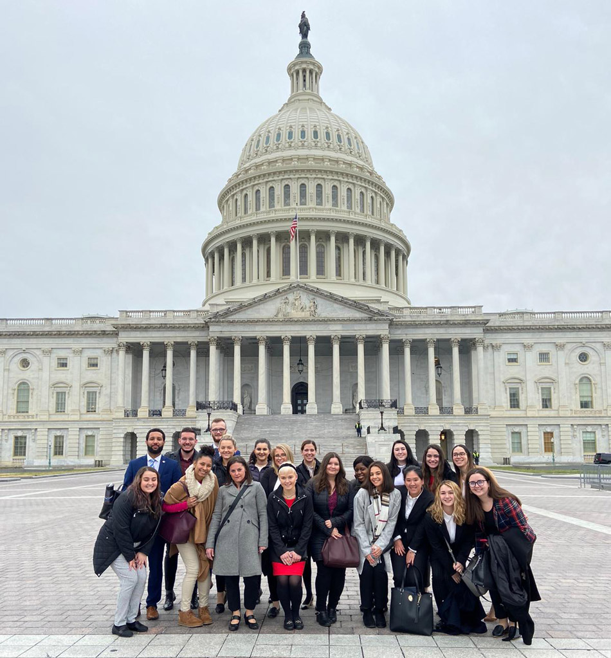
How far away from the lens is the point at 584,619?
9.34 metres

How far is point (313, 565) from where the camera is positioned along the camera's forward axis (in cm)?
1389

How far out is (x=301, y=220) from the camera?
74500mm

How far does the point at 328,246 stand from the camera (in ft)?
249

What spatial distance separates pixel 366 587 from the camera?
30.0 ft

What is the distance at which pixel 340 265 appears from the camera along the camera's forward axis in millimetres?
76500

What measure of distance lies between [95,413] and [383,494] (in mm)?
60857

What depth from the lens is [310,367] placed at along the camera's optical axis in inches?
2355

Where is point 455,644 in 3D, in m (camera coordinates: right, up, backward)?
(1.90, -4.00, -8.35)

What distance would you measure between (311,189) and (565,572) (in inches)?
2778

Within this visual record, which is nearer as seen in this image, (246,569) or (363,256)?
(246,569)

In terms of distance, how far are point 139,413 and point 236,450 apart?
53935mm

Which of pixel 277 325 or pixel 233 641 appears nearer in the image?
pixel 233 641

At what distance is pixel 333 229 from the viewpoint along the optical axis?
75125 millimetres

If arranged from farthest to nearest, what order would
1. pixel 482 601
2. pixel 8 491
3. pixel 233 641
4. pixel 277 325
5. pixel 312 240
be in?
1. pixel 312 240
2. pixel 277 325
3. pixel 8 491
4. pixel 482 601
5. pixel 233 641

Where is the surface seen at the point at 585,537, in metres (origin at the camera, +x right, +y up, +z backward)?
(6.93, -5.16, -16.31)

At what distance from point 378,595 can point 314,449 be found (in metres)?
2.35

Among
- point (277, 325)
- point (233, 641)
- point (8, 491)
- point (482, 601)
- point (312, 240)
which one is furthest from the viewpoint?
point (312, 240)

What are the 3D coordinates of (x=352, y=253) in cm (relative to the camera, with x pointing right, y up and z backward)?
(534, 862, -7544)

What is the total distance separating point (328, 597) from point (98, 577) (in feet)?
16.3

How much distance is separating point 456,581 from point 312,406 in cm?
5047

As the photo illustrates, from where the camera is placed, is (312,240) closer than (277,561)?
No

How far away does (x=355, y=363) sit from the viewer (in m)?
67.3
